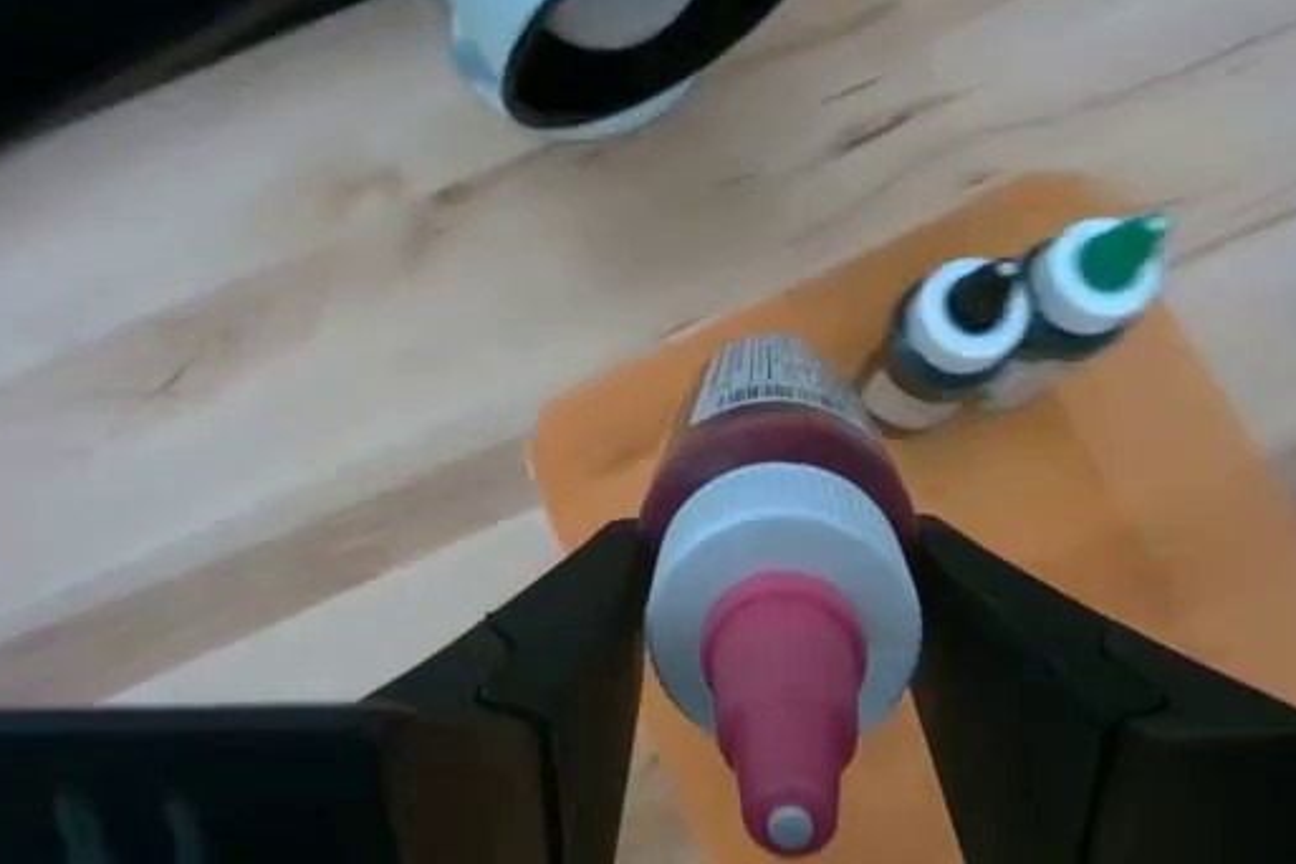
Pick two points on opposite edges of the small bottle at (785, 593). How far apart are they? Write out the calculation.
Actual span: about 2.6 cm
Opposite edges: (649, 601), (914, 587)
Span in pixels = sqrt((914 - 649)^2 + (601 - 587)^2) = 265 px
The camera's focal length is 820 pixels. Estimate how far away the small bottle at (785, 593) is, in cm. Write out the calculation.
Depth = focal length * actual span / span in pixels = 820 * 2.6 / 265 = 8.0 cm
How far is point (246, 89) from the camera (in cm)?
33.4
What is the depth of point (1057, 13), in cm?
33.1
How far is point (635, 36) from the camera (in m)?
0.246
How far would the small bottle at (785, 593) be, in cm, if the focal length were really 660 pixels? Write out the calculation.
Depth = focal length * actual span / span in pixels = 660 * 2.6 / 265 = 6.5 cm
